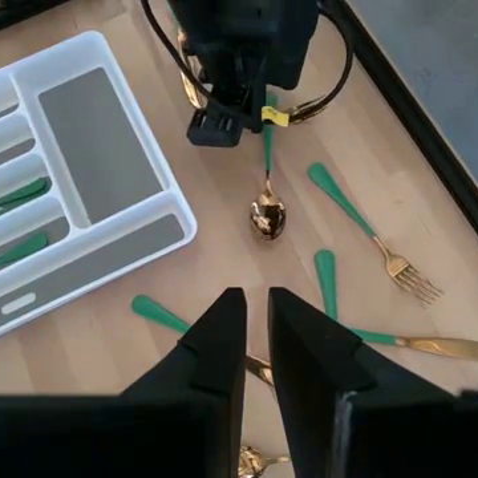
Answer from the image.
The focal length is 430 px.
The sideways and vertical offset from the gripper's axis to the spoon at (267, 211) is 4.5 centimeters to the right and 9.2 centimeters down.
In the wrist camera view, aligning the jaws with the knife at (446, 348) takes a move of 23.1 centimeters to the right and 21.3 centimeters down.
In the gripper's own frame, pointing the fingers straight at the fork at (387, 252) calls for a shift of 17.9 centimeters to the right and 13.0 centimeters down.
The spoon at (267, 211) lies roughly 40.3 centimeters from the fingertips.
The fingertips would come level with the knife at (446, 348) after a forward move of 29.2 centimeters.
